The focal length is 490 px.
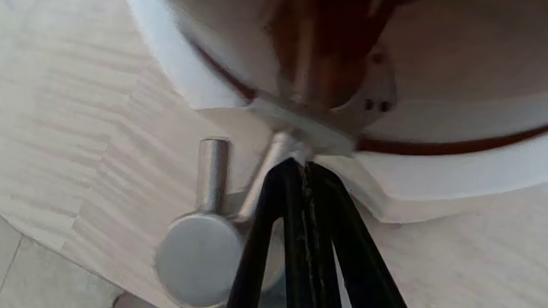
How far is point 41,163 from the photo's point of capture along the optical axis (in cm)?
43.4

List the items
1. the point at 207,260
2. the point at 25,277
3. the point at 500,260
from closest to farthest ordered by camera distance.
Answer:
the point at 207,260 → the point at 500,260 → the point at 25,277

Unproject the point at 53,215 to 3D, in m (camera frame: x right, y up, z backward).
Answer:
(-0.196, -0.054, -0.424)

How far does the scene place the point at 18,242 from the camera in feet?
4.122

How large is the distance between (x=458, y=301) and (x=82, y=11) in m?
0.399

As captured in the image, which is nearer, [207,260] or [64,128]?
[207,260]

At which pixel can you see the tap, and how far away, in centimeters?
(199, 269), 12.4 centimeters

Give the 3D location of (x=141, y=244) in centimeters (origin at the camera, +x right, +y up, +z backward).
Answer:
(-11.2, -7.6, -40.4)

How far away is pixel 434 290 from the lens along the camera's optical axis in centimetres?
35.5

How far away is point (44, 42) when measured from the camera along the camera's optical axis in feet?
1.488

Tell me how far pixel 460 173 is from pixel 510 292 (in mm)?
251

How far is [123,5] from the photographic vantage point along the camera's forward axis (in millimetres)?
442

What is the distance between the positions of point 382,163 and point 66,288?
1.248 meters

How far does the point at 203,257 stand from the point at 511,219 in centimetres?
29.7

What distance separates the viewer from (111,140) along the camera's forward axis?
42.4 cm

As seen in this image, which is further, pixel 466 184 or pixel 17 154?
pixel 17 154

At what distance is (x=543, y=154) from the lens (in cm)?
13.9

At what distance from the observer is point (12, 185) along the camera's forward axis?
0.437 m
